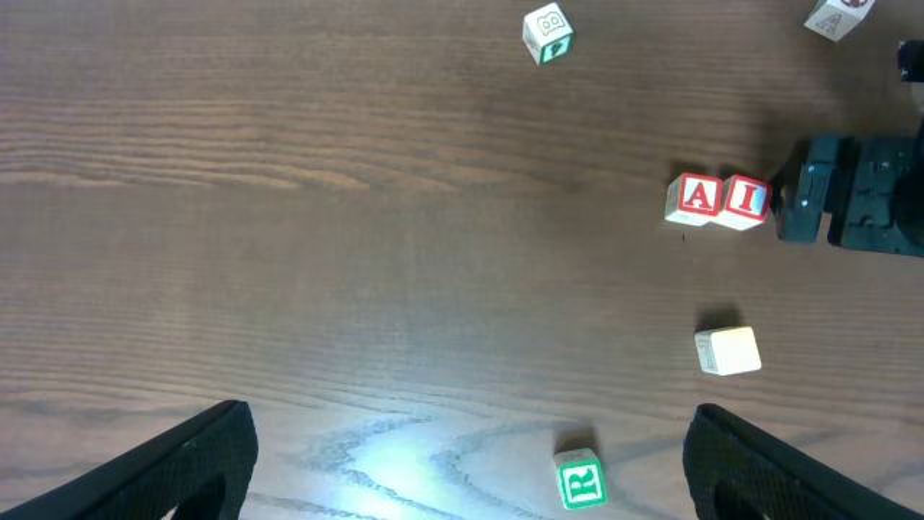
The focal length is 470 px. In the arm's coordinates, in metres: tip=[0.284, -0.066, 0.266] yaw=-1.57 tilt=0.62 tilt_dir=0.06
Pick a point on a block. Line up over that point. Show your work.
Block: pixel (726, 345)
Going straight down, the gripper lands at: (478, 361)
Gap right in the image ≈ 0.175 m
Gap up in the image ≈ 0.013 m
Image right, in the arm's axes = (cos(yaw), sin(yaw)) = (cos(-1.57), sin(-1.57)) = (0.001, -1.000)
Image up, in the arm's axes = (-sin(yaw), cos(yaw)) = (1.000, 0.001)
Move = gap right × image right + gap up × image up = 0.175 × (0.001, -1.000) + 0.013 × (1.000, 0.001) = (0.013, -0.175) m
New position = tip + move = (0.284, -0.066) + (0.013, -0.175) = (0.297, -0.241) m
Distance to move = √(0.013² + (-0.175)²) = 0.175 m
Lined up to begin with (within 0.02 m)? 0.175 ≥ 0.02, so no
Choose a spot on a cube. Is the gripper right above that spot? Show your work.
Cube: pixel (546, 28)
Going straight down, the gripper lands at: (478, 361)
Gap right in the image ≈ 0.054 m
Gap up in the image ≈ 0.261 m
Image right, in the arm's axes = (cos(yaw), sin(yaw)) = (cos(-1.57), sin(-1.57)) = (0.001, -1.000)
Image up, in the arm's axes = (-sin(yaw), cos(yaw)) = (1.000, 0.001)
Move = gap right × image right + gap up × image up = 0.054 × (0.001, -1.000) + 0.261 × (1.000, 0.001) = (0.261, -0.054) m
New position = tip + move = (0.284, -0.066) + (0.261, -0.054) = (0.545, -0.120) m
Distance to move = √(0.261² + (-0.054)²) = 0.267 m
Lined up (within 0.02 m)? 0.267 ≥ 0.02, so no
